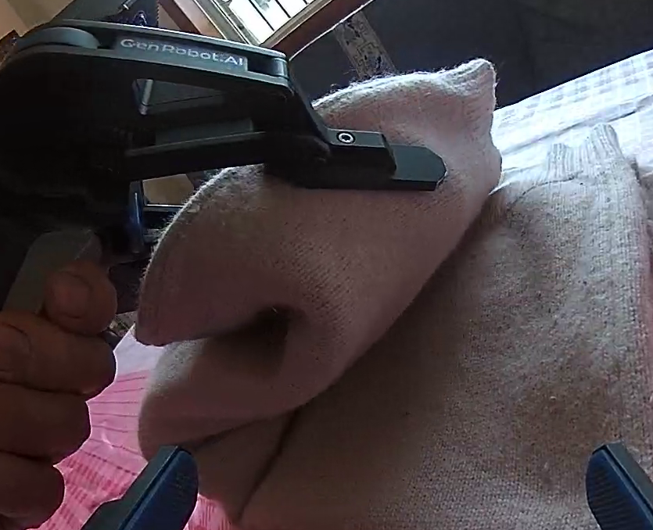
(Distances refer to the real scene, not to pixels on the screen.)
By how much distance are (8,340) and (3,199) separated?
42 mm

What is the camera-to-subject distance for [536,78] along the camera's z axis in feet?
3.400

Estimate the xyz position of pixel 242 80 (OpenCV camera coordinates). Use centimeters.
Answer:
(-2.2, -4.7, 11.6)

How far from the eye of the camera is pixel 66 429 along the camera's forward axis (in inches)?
4.36

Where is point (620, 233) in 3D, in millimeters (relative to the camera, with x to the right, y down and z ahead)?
(108, -14, 155)

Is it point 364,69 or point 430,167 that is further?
point 364,69

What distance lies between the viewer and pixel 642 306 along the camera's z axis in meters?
0.130

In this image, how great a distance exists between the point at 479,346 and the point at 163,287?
4.76 inches

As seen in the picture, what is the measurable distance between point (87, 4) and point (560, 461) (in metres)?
0.231

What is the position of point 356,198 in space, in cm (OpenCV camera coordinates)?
(1.0, -2.2, 15.8)

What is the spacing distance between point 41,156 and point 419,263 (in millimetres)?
132

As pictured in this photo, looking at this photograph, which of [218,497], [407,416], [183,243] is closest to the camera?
[183,243]

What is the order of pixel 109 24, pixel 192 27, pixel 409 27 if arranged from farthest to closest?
pixel 192 27 → pixel 409 27 → pixel 109 24

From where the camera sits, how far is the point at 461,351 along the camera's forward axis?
18.9 cm

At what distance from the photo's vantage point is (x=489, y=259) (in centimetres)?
21.2

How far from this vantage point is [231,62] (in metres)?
0.118

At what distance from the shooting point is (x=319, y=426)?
212 millimetres

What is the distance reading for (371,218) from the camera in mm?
160

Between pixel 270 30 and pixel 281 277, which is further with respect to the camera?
pixel 270 30

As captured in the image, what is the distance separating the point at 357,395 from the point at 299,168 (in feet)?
0.366

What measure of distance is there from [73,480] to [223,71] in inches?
20.59

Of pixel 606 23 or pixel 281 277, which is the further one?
pixel 606 23

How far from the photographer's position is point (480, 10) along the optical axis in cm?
105.5
